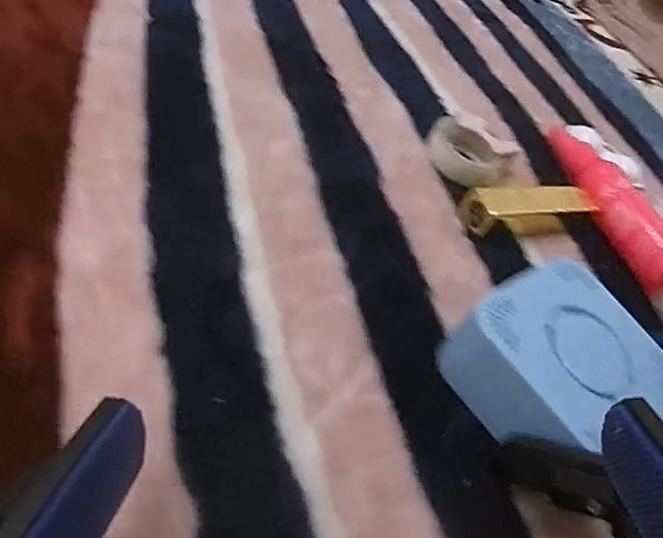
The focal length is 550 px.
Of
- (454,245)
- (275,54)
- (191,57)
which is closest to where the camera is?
(454,245)

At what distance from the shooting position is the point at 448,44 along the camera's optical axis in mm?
372

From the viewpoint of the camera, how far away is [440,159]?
26.3cm

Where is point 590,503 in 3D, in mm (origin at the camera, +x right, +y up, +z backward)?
(78, -73, -144)

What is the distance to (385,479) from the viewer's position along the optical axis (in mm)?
158

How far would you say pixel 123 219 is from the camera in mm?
190

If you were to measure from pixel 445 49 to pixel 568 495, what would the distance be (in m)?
0.313

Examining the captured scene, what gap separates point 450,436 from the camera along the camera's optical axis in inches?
6.81

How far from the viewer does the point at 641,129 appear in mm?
387

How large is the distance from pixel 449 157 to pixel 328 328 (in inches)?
4.74

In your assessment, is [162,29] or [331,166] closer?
[331,166]

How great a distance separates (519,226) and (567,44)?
1.019 ft

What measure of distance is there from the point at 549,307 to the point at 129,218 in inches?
6.11

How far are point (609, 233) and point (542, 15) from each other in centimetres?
34.2

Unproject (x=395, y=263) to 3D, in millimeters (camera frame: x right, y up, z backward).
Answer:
(25, 2, -216)

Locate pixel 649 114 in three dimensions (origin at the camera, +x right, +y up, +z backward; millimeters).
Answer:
(281, 136, -413)

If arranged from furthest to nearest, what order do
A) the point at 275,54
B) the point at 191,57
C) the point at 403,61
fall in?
the point at 403,61
the point at 275,54
the point at 191,57

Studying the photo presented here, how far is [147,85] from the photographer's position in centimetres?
24.2

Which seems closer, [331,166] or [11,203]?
[11,203]

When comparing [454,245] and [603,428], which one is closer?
[603,428]

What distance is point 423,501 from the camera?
0.156m

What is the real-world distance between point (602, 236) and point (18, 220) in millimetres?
280

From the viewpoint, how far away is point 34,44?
0.779 feet
